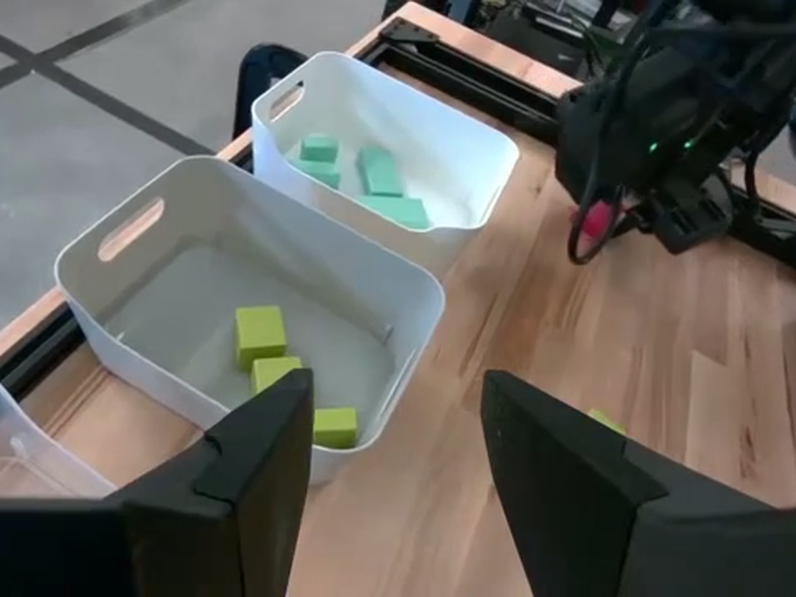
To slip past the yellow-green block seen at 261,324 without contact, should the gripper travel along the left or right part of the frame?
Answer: right
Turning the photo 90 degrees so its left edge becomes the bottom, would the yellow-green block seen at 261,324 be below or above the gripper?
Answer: below
